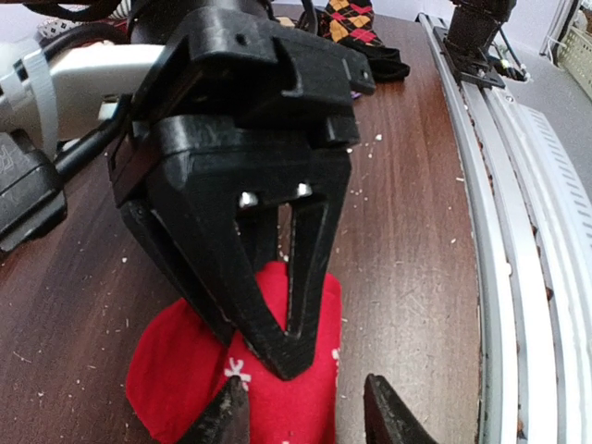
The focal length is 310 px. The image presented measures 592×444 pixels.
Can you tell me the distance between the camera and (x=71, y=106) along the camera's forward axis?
6.4cm

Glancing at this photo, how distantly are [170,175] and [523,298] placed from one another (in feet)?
0.611

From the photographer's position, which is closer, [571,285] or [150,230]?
[150,230]

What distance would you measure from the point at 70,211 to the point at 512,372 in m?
0.289

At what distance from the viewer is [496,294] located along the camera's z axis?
0.151m

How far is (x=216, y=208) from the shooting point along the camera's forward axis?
2.87 inches

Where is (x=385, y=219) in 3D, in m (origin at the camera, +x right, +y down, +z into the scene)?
(0.048, -0.007, 0.179)

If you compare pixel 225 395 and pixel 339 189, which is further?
pixel 339 189

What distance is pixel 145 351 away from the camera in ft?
0.372

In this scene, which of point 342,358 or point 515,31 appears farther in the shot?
point 515,31

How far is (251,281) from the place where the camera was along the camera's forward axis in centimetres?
8.5

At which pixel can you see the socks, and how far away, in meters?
(185,370), 0.112 meters

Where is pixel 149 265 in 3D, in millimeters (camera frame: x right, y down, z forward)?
(-85, 19, 156)

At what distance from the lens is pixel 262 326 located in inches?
3.52

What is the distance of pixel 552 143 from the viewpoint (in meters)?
0.242

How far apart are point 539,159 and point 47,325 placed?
39.1 cm

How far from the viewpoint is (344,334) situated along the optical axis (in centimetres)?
13.9

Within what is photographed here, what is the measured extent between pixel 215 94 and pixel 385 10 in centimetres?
61.8

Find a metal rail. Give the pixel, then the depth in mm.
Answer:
(518, 231), 177 mm
